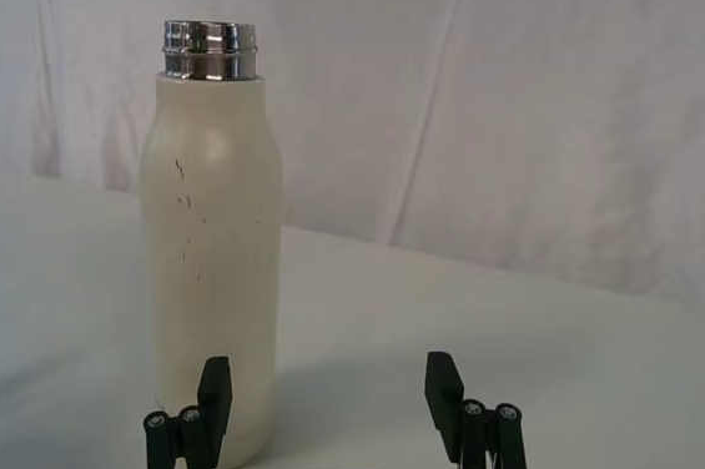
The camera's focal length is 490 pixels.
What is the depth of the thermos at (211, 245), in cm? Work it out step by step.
Actual size: about 5.9 cm
Edges: (147, 245), (278, 245)
Size in pixels = 278 - 147 = 131 px
Depth = focal length * actual size / size in pixels = 490 * 5.9 / 131 = 22.1 cm
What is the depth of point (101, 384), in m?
0.316
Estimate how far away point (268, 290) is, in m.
0.233
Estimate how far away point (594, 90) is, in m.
0.468
